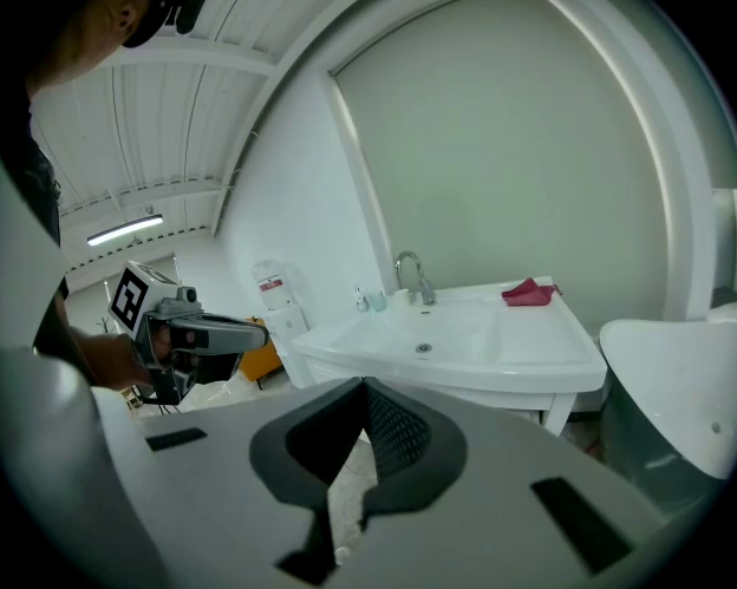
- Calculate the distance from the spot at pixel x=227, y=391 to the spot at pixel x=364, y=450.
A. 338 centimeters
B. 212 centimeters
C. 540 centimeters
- B
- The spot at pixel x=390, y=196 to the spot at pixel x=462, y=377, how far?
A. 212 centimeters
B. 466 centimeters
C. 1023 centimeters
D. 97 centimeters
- D
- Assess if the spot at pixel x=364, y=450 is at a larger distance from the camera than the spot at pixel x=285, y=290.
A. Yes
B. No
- B
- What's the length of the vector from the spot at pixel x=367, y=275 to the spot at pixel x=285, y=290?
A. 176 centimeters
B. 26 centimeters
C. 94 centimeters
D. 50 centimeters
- C
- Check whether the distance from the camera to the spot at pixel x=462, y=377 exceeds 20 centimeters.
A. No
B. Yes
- B
